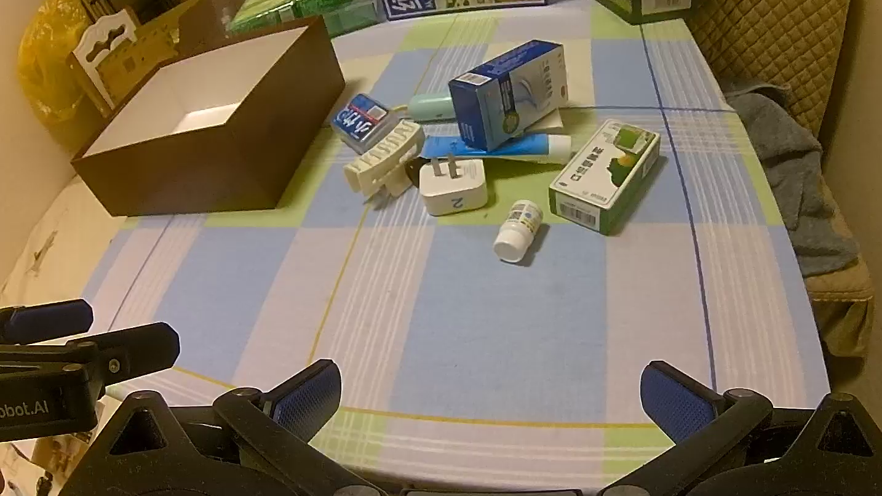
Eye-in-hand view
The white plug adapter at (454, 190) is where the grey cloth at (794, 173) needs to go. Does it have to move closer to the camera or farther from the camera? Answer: closer
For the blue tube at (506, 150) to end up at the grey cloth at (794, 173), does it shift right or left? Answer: right
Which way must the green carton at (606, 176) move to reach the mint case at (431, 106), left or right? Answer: left
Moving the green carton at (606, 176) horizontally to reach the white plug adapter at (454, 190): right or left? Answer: left
